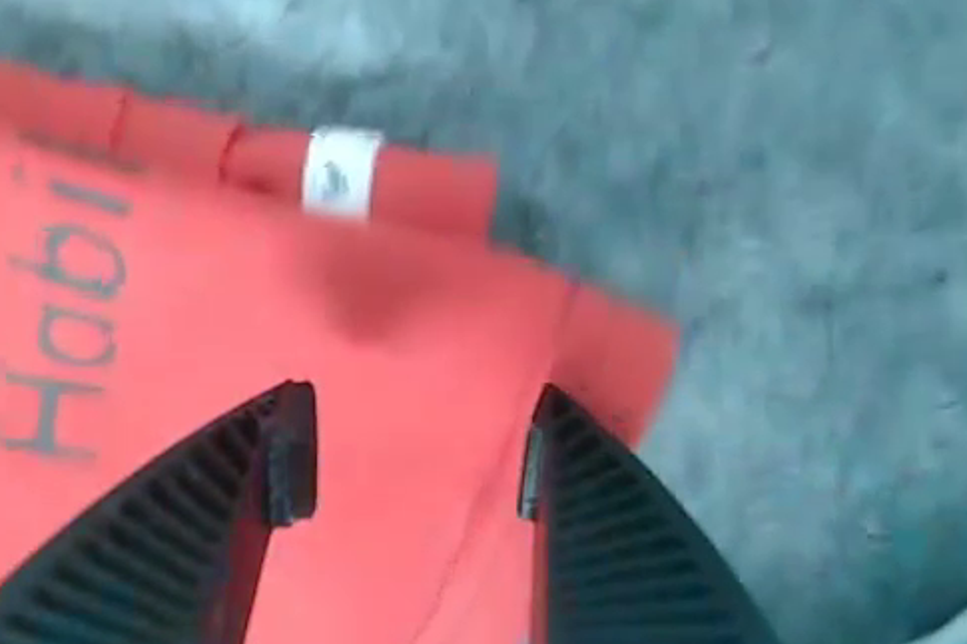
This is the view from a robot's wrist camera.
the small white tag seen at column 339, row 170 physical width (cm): 1.0
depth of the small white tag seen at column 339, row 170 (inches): 5.3
